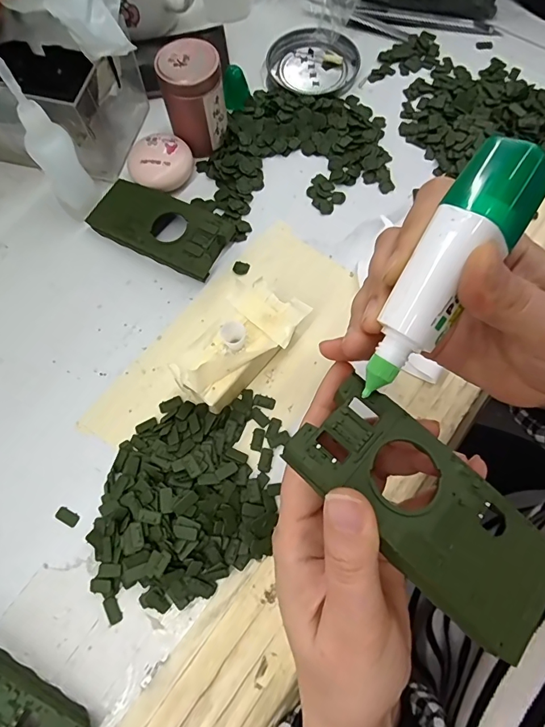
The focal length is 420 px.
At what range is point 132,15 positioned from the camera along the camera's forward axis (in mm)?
362

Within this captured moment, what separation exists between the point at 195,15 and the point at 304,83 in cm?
12.8

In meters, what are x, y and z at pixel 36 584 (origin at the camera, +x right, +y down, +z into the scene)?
(-0.137, 0.128, 0.245)

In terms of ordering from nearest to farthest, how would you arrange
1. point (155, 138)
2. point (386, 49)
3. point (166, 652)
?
point (166, 652) < point (155, 138) < point (386, 49)

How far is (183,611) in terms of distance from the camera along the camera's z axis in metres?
0.239

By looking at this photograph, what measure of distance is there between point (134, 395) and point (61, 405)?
49 millimetres

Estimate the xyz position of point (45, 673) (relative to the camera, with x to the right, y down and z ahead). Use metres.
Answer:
(-0.124, 0.169, 0.231)

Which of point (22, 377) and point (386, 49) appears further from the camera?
point (386, 49)

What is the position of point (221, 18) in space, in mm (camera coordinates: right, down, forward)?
(-47, -321, 393)

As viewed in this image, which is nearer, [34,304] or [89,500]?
[89,500]

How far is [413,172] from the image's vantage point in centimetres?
33.4

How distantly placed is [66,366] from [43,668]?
0.578 feet

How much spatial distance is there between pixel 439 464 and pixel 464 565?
3.5cm

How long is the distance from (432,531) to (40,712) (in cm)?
21.8

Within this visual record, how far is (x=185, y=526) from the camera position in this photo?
0.239 meters

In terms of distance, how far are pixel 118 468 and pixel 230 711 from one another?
0.144 metres

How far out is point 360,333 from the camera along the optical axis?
17.3 centimetres

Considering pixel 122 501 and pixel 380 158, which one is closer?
pixel 122 501

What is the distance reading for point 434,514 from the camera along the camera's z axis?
15.5 centimetres

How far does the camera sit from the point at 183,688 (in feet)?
0.733

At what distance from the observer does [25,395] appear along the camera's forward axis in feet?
0.933

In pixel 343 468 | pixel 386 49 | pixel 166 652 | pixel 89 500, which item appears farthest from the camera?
pixel 386 49

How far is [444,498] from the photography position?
0.518ft
